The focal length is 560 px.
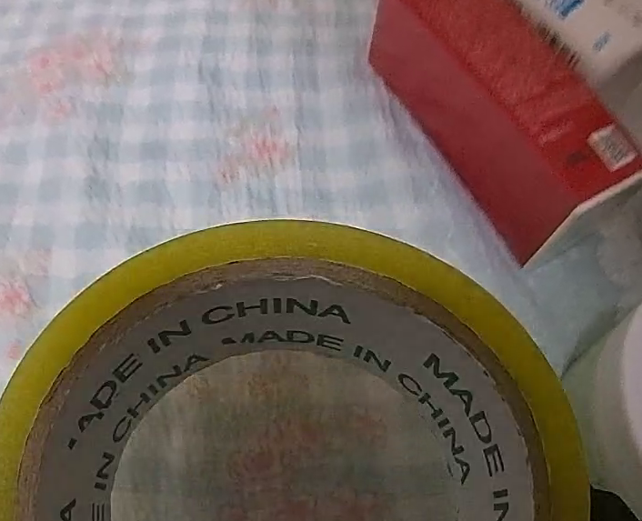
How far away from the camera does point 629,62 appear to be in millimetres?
179

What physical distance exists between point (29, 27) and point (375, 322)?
0.205 m

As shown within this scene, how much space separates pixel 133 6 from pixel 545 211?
18.1 centimetres

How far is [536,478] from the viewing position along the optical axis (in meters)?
0.080

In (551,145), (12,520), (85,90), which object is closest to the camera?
(12,520)

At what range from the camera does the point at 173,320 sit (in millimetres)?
86

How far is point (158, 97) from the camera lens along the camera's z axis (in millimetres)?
192

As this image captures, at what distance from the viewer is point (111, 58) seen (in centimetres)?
19.8

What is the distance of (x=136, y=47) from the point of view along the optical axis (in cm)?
20.2

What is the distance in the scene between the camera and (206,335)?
0.091m

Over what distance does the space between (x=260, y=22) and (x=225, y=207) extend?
0.300ft

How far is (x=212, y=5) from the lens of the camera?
8.54 inches

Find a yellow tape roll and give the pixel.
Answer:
(283, 511)

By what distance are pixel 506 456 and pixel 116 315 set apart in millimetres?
67

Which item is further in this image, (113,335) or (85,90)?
(85,90)

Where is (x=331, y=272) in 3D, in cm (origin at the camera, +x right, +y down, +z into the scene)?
(0.2, 0.2, 8.7)

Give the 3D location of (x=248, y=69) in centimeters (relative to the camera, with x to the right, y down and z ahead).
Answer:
(-2.7, -7.3, 20.3)

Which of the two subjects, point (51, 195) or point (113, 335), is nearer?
point (113, 335)
